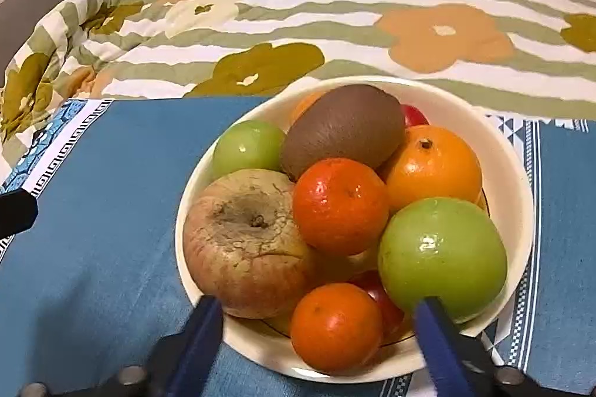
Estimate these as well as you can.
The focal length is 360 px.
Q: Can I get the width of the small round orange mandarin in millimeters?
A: 38 mm.
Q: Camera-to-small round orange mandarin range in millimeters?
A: 131 mm.
